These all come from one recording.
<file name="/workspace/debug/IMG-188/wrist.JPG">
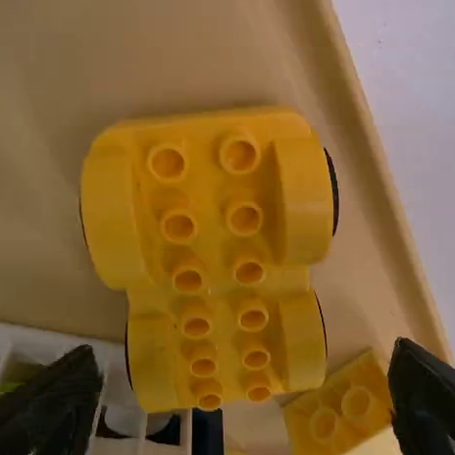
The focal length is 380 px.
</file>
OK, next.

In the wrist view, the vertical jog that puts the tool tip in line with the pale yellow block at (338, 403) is 5.4 centimetres down.
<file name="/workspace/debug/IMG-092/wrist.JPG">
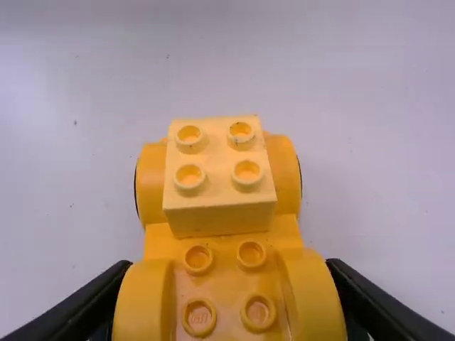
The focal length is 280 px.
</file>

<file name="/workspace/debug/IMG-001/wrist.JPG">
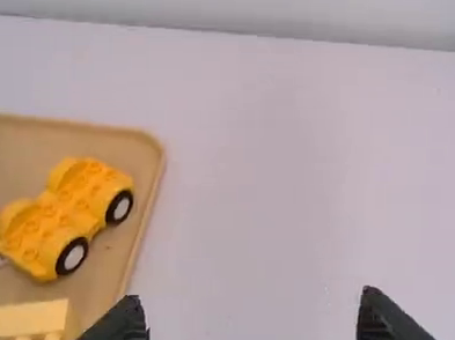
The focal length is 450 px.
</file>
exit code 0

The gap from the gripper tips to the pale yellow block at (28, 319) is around 21.2 centimetres.
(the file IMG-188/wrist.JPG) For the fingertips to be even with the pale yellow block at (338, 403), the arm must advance 3.1 centimetres.
